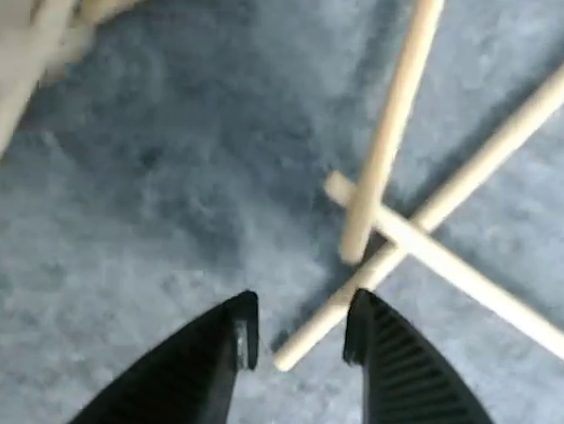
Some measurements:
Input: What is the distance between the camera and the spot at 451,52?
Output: 135 mm.
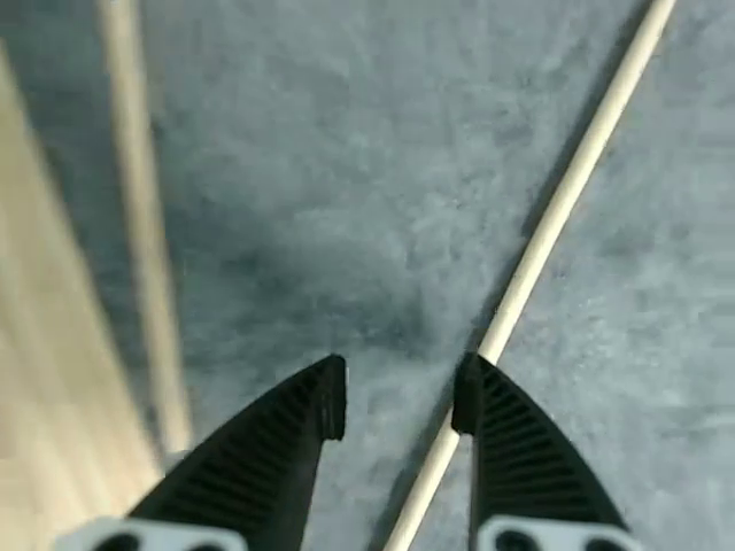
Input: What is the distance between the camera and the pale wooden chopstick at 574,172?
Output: 136 mm.
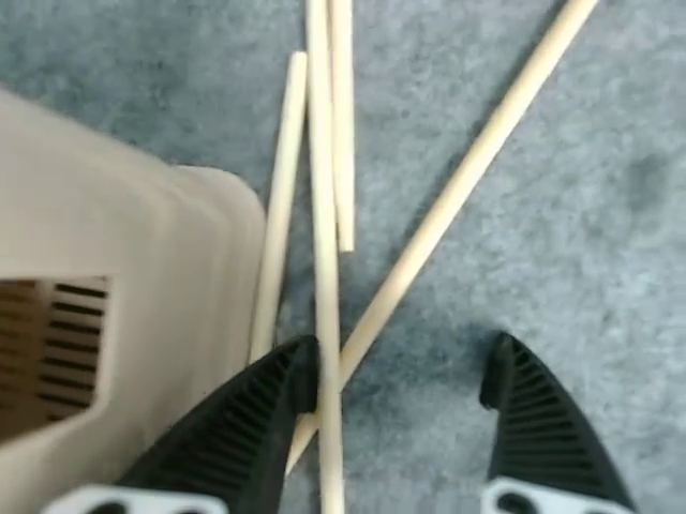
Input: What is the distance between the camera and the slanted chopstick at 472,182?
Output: 106 mm.
